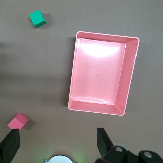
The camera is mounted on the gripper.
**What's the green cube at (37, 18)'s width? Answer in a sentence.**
The real-world width of the green cube at (37, 18) is close to 5 cm.

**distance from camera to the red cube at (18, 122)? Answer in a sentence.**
From the viewpoint of this photo, the red cube at (18, 122) is 63 cm away.

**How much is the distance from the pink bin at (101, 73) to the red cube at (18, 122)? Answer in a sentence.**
In the real scene, the pink bin at (101, 73) and the red cube at (18, 122) are separated by 46 cm, point to point.

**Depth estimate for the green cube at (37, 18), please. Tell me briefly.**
The green cube at (37, 18) sits 54 cm from the camera.

